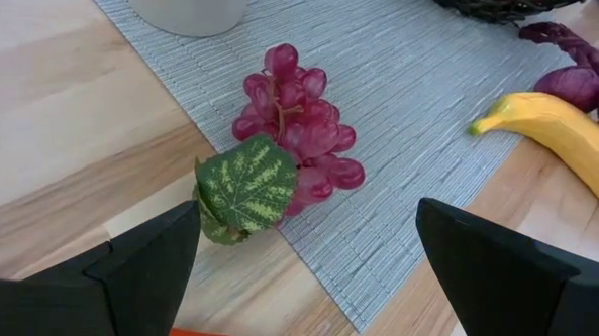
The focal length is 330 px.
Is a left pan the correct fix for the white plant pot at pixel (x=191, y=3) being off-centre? Yes
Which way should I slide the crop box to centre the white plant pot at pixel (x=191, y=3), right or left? Left
